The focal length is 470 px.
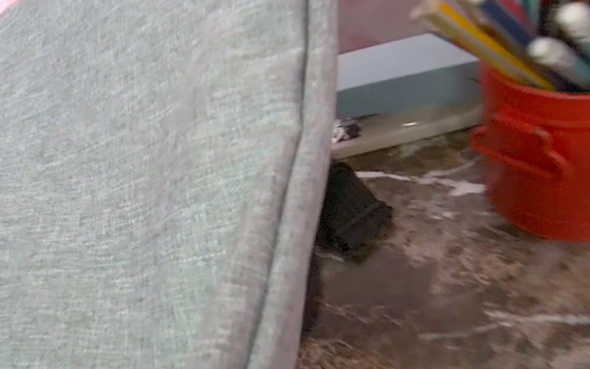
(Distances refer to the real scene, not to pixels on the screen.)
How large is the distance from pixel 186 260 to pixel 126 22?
0.10m

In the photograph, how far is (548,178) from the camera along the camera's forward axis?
276 millimetres

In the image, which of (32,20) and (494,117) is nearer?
(32,20)

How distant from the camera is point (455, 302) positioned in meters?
0.32

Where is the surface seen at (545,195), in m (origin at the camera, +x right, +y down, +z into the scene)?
(0.127, 0.008, 0.293)

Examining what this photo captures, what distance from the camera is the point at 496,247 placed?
32.8 centimetres

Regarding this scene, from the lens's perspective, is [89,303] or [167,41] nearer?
[89,303]

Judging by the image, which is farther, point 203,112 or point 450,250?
point 450,250

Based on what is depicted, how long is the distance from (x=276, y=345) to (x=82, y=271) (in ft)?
0.24

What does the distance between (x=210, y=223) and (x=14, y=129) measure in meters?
0.11

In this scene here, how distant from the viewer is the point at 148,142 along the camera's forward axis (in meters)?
0.15

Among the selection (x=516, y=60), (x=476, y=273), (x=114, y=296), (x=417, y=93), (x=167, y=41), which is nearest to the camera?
(x=114, y=296)

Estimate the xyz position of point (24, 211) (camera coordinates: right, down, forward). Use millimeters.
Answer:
(-100, 9, 159)

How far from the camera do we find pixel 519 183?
29.7cm

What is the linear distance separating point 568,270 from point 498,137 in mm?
90

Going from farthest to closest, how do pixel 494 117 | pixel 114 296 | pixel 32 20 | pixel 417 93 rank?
1. pixel 417 93
2. pixel 494 117
3. pixel 32 20
4. pixel 114 296

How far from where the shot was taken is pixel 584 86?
9.18 inches

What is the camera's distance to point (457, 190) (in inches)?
14.07

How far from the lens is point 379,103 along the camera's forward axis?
1.181ft

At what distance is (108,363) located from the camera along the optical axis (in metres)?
0.12

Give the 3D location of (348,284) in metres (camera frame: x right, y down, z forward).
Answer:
(0.034, 0.066, 0.343)

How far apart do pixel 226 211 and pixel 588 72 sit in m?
0.17

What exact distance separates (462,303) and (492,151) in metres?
0.09
